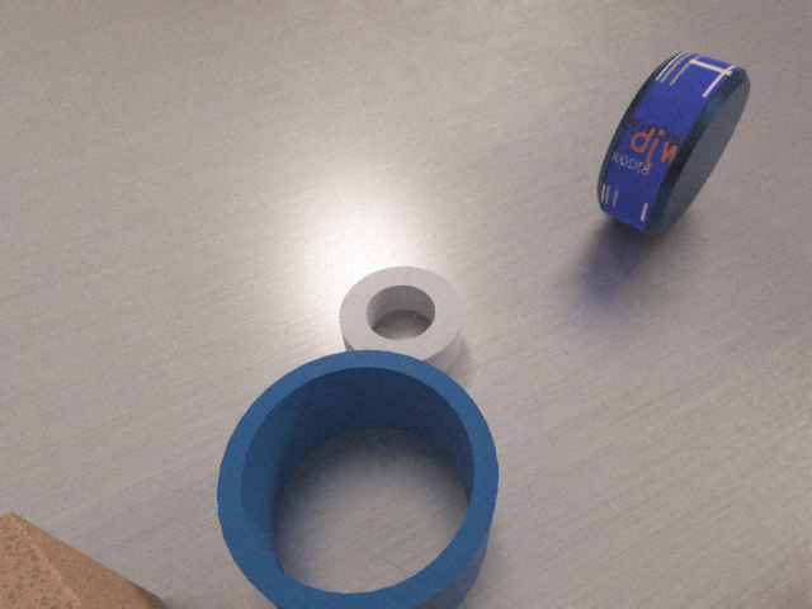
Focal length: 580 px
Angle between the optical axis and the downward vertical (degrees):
39
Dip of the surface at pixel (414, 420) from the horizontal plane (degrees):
90
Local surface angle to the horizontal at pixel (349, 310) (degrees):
0
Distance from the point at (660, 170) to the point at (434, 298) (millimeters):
116
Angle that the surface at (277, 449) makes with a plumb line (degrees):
0
